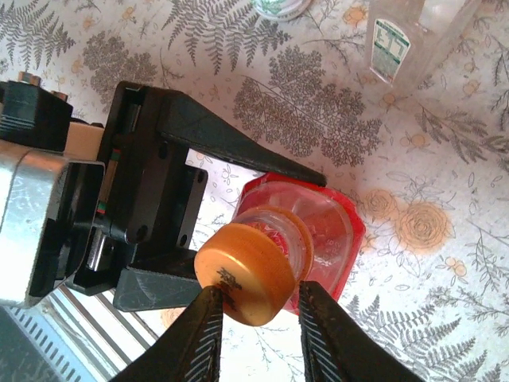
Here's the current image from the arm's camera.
width of the orange cap seen at (x=239, y=260)? Use mm. Maybe 28 millimetres.
How far away from the viewer does the orange cap seen at (x=239, y=260) sit? Use mm. 84 millimetres from the camera.
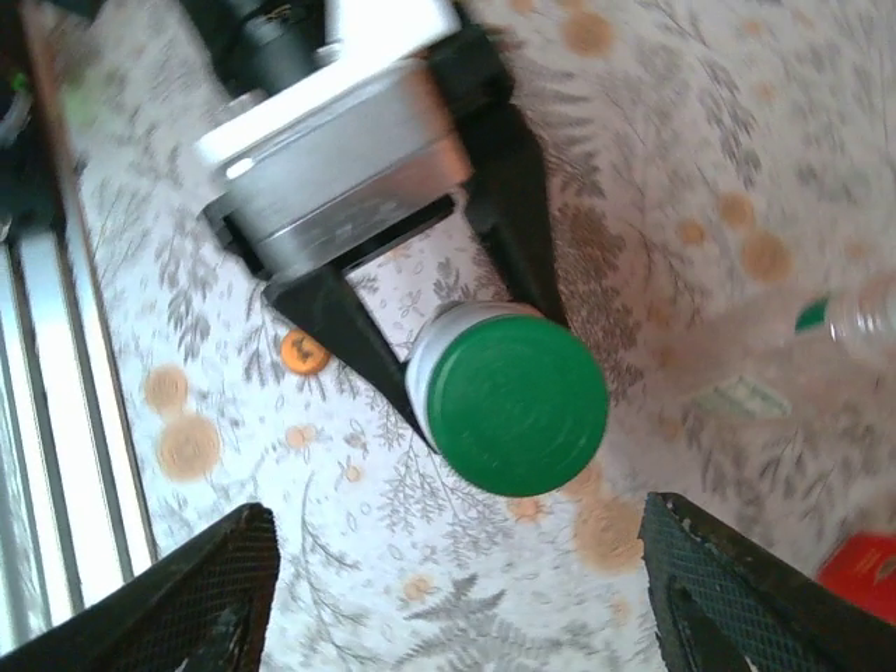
width of the green cap seen at (x=518, y=399)? Use mm. Maybe 39 millimetres.
How far away from the viewer does the white bottle seen at (x=794, y=353) sit? Use mm. 250 millimetres from the camera.
